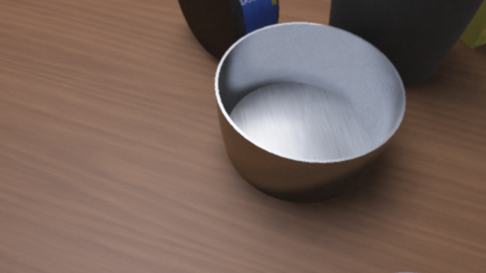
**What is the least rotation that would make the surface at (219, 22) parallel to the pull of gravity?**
about 0°

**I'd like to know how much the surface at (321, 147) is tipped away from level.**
about 0°

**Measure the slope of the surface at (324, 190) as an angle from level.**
about 82°

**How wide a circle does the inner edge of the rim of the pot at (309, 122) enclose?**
about 3.9 in

